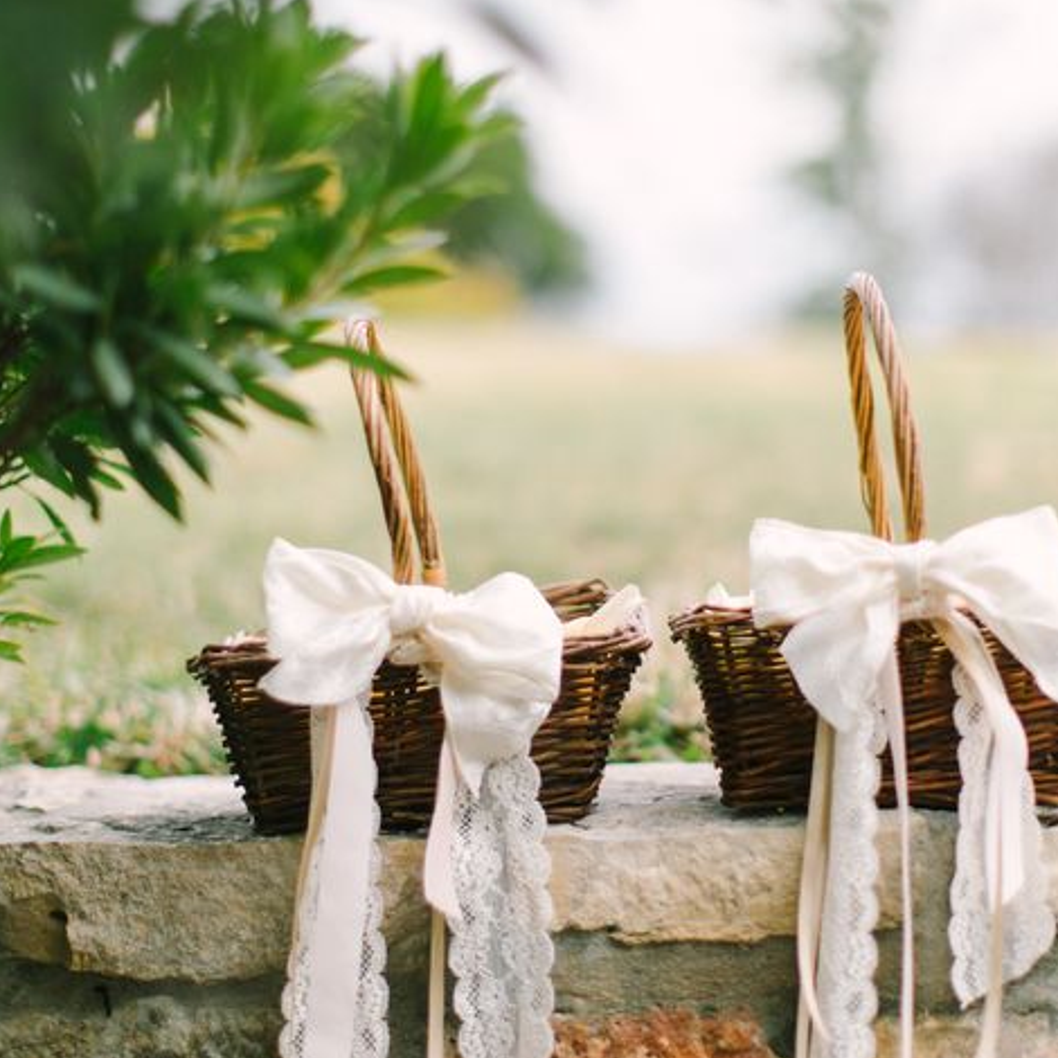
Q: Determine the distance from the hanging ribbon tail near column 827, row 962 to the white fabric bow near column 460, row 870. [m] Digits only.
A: 0.18
